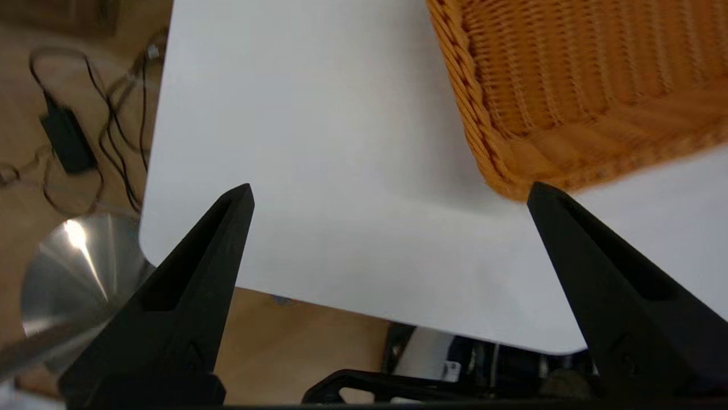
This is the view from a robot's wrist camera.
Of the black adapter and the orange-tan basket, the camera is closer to the orange-tan basket.
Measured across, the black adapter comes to 9.6 centimetres.
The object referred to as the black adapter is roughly 26.1 centimetres long.
